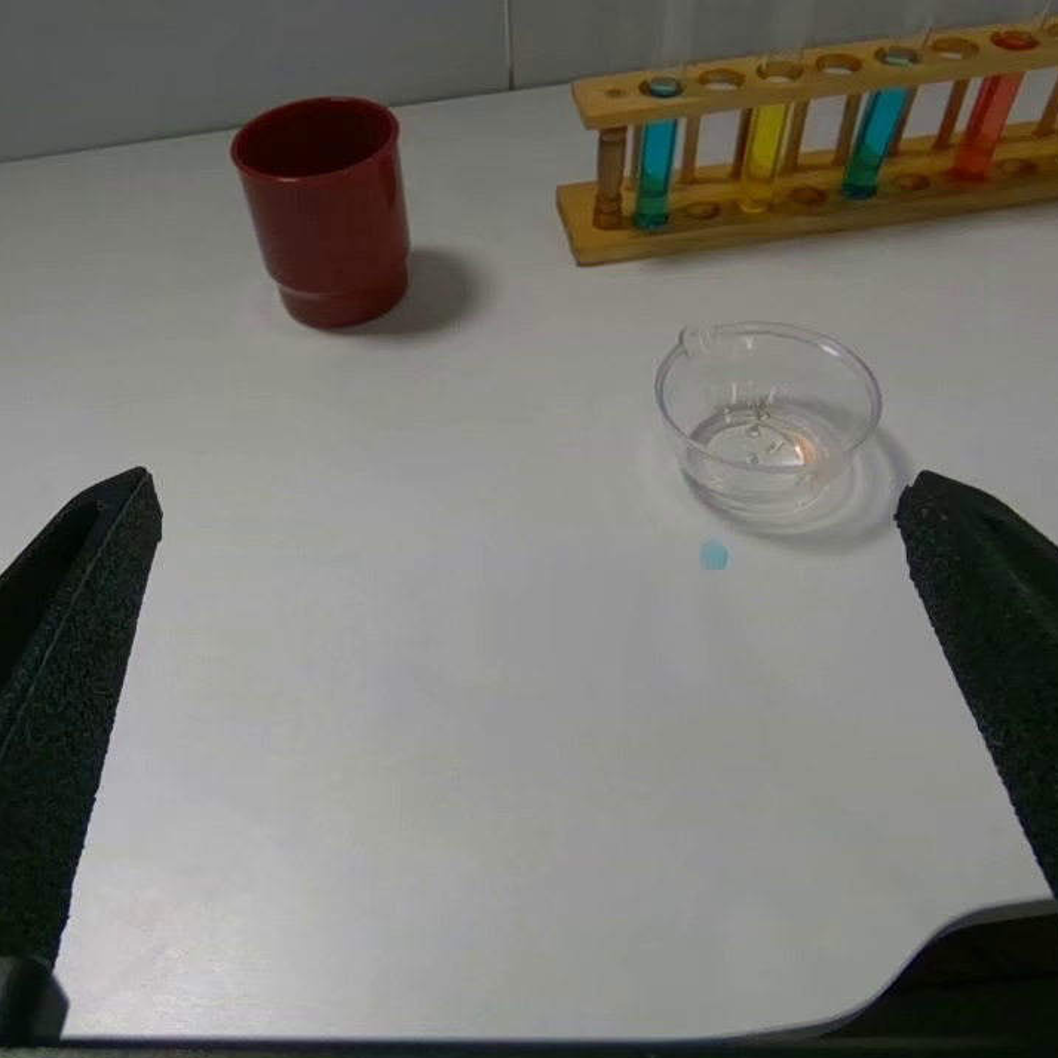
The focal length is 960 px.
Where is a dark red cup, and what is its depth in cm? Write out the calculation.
Pixel: (333, 257)
Edge pixels: (302, 101), (370, 317)
Apparent size = √((370 - 302)² + (317 - 101)²) = 226 px
Real size ≈ 11.4 cm
Distance = focal length × real size / apparent size = 960 × 11.4 / 226 = 48.4 cm
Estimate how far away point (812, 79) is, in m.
0.46
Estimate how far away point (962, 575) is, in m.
0.11
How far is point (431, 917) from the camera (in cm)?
30.5
